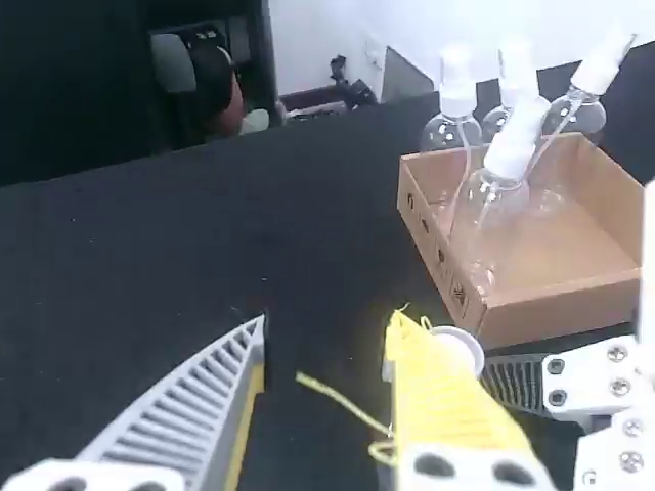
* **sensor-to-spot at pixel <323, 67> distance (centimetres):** 180.2
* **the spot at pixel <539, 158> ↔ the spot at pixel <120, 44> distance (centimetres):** 57.3
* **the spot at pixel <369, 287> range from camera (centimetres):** 34.8
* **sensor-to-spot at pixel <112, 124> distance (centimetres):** 72.5
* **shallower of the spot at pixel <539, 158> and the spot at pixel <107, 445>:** spot at pixel <107, 445>
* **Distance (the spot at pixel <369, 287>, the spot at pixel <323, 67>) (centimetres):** 161.5
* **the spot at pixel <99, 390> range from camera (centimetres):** 30.2
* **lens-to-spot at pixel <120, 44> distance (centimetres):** 66.2
